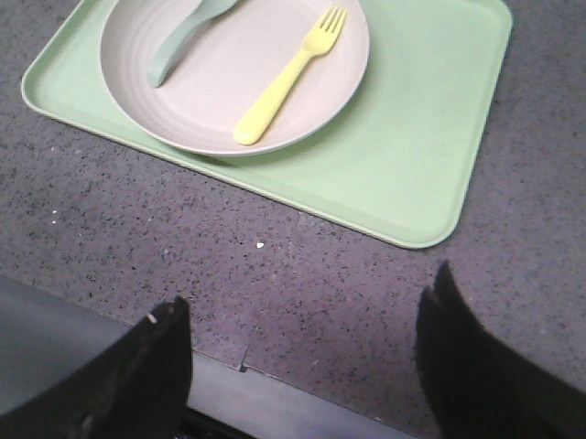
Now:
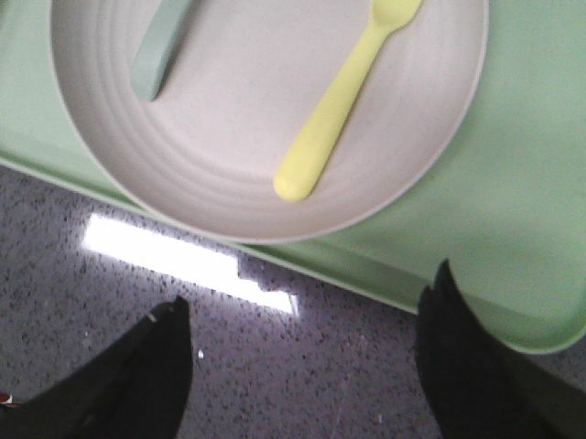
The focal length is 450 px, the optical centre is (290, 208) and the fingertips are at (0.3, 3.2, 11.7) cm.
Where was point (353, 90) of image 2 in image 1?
[287, 86]
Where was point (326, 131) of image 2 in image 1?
[268, 107]
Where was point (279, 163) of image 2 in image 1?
[237, 123]
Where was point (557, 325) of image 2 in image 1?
[430, 232]
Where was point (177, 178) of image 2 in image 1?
[168, 128]
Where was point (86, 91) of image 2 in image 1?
[117, 80]
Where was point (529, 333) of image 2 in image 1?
[411, 237]
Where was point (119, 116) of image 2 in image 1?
[134, 92]
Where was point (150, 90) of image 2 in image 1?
[157, 78]
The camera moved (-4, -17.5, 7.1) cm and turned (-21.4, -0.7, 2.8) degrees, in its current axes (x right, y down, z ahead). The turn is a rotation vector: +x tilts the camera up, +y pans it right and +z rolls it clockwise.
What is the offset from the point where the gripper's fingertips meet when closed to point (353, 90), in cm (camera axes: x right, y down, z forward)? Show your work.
Match in image 1: (287, 86)
Lens distortion: small
With the camera's turn undone = (287, 86) rotated by (21.4, 0.7, -2.8) degrees = (281, -125)
Shift in y = -125 - 90 = -215 px
Pixels from centre = -125 - 208 = -333 px
Depth = (focal length * move down - pixels from centre * move ahead) / shift = (450 * (-17.5) - (-333) * 7.1) / (-215) = (-7875 - (-2364.3)) / (-215) = -5510.7 / (-215) = 25.6 cm
Right of the camera = (x - centre x) * depth / focal length = (353 - 290) * 25.6 / 450 = 3.6 cm
Down from the camera = (y - centre y) * depth / focal length = (90 - 208) * 25.6 / 450 = -6.7 cm
From the fingertips = (right, down, depth) - fingertips = (3.6, -6.7, 25.6) - (0.3, 3.2, 11.7) = (3.3, -9.9, 13.9) cm
Would the fingertips close on that exact spot? no
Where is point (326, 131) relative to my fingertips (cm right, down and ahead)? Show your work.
Match in image 1: (268, 107)
Lens distortion: small
With the camera's turn undone = (268, 107) rotated by (21.4, 0.7, -2.8) degrees = (260, -94)
Shift in y = -94 - 131 = -225 px
Pixels from centre = -94 - 208 = -302 px
Depth = (focal length * move down - pixels from centre * move ahead) / shift = (450 * (-17.5) - (-302) * 7.1) / (-225) = (-7875 - (-2144.2)) / (-225) = -5730.8 / (-225) = 25.5 cm
Right of the camera = (x - centre x) * depth / focal length = (326 - 290) * 25.5 / 450 = 2.0 cm
Down from the camera = (y - centre y) * depth / focal length = (131 - 208) * 25.5 / 450 = -4.4 cm
From the fingertips = (right, down, depth) - fingertips = (2.0, -4.4, 25.5) - (0.3, 3.2, 11.7) = (1.7, -7.6, 13.8) cm
Would the fingertips close on that exact spot? no
